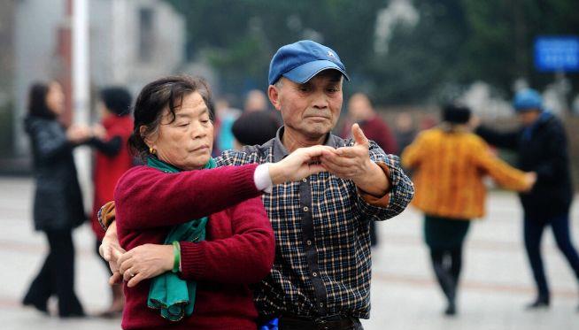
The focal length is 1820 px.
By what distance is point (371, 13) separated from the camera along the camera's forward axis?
78380mm

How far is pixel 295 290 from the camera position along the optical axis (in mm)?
5491

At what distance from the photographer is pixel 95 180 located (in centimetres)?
1489

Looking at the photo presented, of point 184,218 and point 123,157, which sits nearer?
point 184,218

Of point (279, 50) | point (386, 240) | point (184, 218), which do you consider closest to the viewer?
point (184, 218)

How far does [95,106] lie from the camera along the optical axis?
55.3 meters

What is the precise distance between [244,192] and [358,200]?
2.86 feet

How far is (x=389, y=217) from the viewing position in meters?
5.39

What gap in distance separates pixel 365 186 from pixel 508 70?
5205cm

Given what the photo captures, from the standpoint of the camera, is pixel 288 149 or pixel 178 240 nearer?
pixel 178 240

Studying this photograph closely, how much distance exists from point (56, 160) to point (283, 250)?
900 centimetres

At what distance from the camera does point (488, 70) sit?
58393mm

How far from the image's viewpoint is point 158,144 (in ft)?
16.2

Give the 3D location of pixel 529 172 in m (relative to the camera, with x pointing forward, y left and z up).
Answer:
(15.94, -2.11, -0.07)

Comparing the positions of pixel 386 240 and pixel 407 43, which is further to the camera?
pixel 407 43

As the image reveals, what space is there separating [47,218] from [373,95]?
198 ft

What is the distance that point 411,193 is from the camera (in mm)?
5314

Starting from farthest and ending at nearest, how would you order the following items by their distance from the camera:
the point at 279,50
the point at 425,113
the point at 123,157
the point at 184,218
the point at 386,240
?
the point at 425,113 > the point at 386,240 > the point at 123,157 > the point at 279,50 > the point at 184,218

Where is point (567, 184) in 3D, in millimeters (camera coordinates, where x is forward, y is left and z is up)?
(15851, -2425, -170)

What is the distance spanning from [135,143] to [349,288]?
879 millimetres

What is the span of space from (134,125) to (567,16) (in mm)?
47260

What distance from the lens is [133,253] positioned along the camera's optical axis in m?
4.71

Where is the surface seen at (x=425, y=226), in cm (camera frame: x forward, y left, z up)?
(1567, -117, -53)
